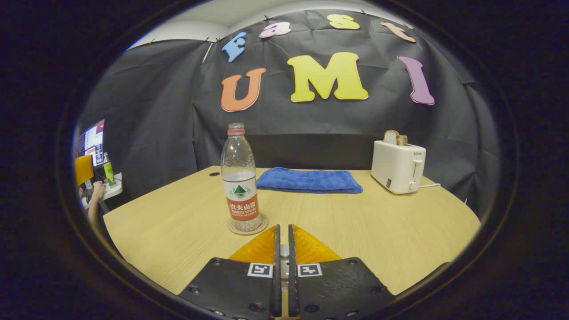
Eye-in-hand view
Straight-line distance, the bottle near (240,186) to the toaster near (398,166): 43.6 centimeters.
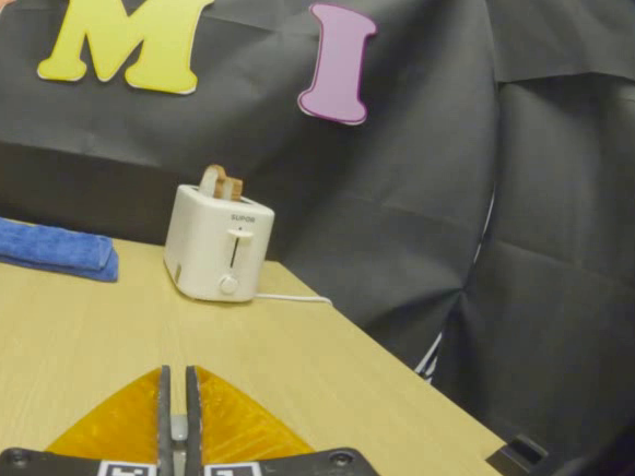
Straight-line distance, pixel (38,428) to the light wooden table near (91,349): 13.8 centimeters.
